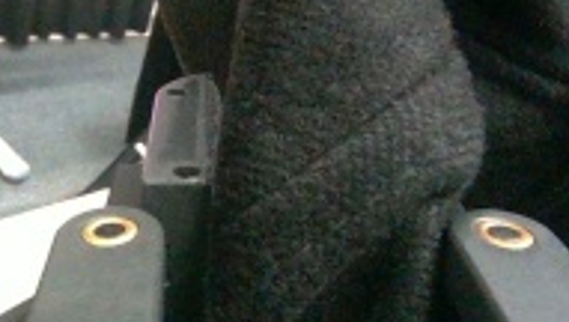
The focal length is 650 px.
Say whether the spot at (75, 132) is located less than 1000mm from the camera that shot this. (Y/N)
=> N
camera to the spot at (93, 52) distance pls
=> 266.9cm
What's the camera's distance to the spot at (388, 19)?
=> 7.7cm
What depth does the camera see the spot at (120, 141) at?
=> 207.6cm
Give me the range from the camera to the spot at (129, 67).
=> 266.6cm
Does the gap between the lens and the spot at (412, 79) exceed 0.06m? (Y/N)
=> Y
